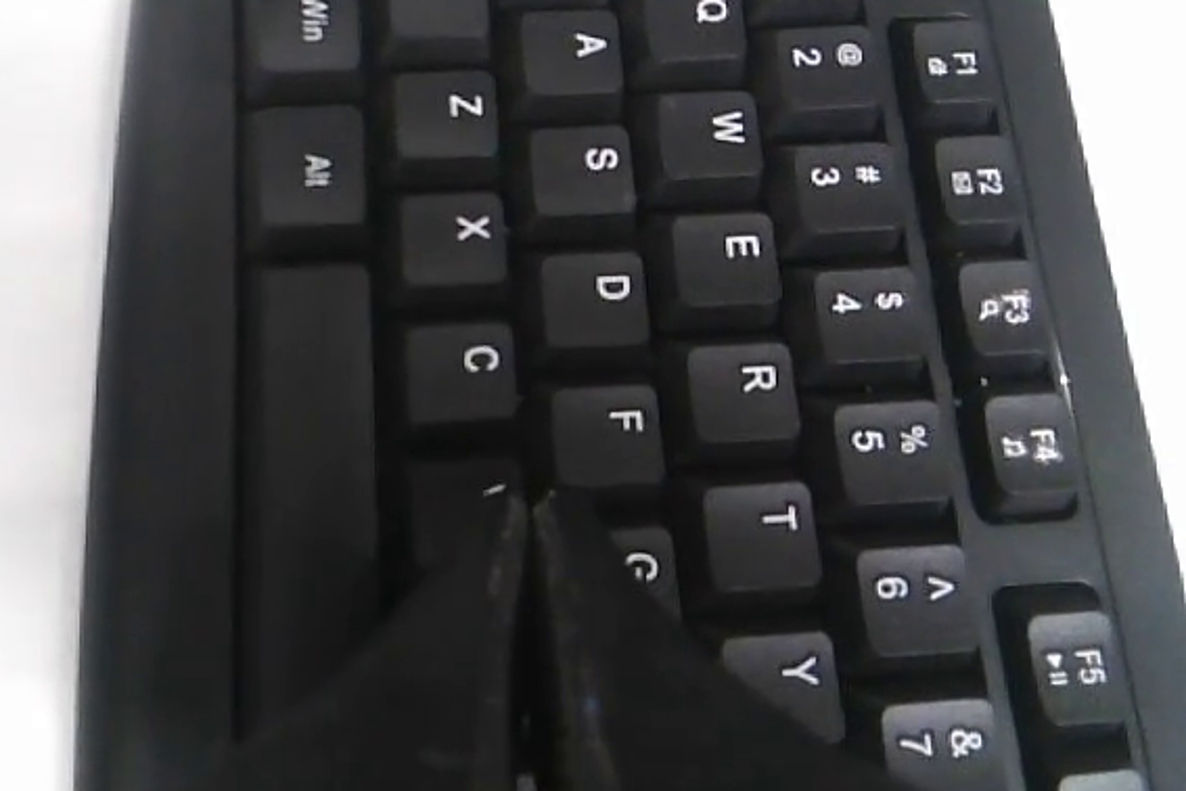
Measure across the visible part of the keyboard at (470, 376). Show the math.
Real span ≈ 14.4 cm
Edges: (101, 376), (1132, 376)
Span in pixels = 1132 - 101 = 1031 px
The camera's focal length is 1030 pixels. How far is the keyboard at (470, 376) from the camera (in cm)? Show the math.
Depth = focal length · real span / span in pixels = 1030 · 14.4 / 1031 = 14.4 cm
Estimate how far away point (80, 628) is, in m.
0.14
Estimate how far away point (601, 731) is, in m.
0.07
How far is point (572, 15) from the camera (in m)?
0.15
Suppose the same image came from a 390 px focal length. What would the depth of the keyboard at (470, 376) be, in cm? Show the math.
Depth = focal length · real span / span in pixels = 390 · 14.4 / 1031 = 5.4 cm
